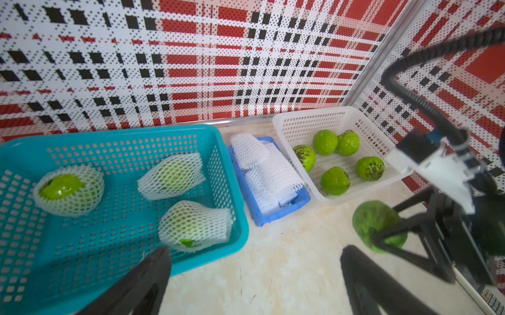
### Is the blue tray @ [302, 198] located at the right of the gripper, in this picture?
Yep.

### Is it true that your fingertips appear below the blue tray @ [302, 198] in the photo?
Yep.

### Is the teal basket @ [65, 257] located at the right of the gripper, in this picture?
Nope.

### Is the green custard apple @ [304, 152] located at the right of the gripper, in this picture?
Yep.

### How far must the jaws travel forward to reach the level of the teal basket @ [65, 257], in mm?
About 128 mm.

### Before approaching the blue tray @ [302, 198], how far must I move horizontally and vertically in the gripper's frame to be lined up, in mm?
To center the blue tray @ [302, 198] on the tool axis, the gripper moves 112 mm to the right and 186 mm down.

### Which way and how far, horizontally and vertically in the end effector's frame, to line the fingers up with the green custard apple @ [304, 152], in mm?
Go 127 mm to the right and 114 mm down.

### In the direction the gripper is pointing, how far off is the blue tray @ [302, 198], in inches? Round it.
11 in along the approach axis.

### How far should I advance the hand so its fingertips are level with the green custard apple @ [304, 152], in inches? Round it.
14 in from the fingertips.

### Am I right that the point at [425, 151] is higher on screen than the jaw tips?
Yep.

